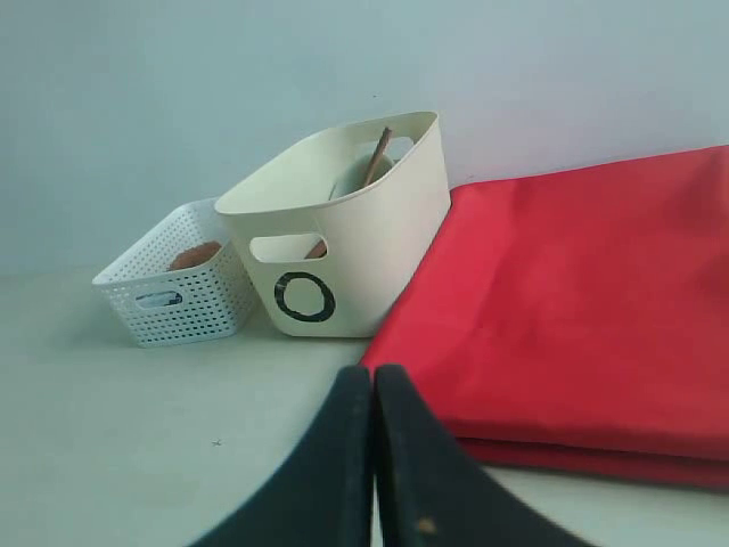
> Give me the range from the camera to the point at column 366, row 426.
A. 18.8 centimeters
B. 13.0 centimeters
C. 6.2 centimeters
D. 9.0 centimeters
D. 9.0 centimeters
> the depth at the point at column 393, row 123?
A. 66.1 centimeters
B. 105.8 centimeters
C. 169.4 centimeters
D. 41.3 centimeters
A. 66.1 centimeters
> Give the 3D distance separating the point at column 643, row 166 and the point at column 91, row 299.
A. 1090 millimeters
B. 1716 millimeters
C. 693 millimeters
C. 693 millimeters
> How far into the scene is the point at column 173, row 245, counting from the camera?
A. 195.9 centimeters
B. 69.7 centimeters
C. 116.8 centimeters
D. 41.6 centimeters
B. 69.7 centimeters
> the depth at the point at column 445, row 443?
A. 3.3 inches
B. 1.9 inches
A. 3.3 inches
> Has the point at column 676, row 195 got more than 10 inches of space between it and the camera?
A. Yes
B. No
A. Yes
